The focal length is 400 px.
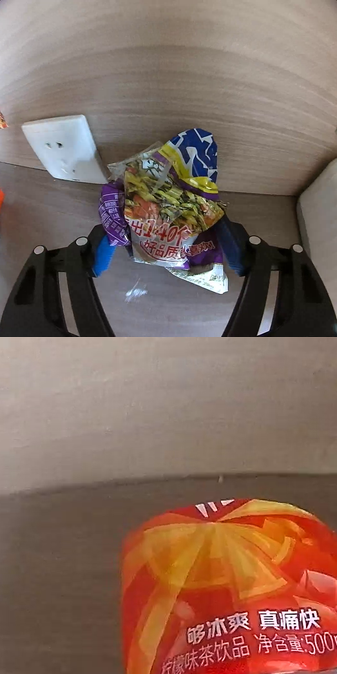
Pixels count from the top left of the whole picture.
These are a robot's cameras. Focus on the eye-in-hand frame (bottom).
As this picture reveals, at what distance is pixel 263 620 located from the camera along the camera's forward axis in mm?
83

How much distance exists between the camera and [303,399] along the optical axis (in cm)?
15.8

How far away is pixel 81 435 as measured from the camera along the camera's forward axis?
0.200 metres

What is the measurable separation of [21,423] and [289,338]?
136mm

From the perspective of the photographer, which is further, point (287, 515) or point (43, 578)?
point (43, 578)

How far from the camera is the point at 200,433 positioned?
0.184 m

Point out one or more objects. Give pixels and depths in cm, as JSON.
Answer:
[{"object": "empty plastic bottle", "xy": [251, 637], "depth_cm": 8.1}]

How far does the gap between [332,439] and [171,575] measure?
109 millimetres

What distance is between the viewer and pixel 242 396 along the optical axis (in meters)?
0.165

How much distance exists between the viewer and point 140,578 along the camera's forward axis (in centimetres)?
11.2

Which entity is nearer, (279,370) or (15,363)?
(279,370)

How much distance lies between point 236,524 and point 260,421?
3.25 inches

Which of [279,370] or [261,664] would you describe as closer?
[261,664]

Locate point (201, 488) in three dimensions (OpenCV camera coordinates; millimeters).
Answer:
(16, -8, 198)

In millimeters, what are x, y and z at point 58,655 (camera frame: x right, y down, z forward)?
(-50, 60, 157)

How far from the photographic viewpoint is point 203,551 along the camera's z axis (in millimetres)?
101

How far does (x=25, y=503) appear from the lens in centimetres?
23.3

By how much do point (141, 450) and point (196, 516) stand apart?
9.7 centimetres
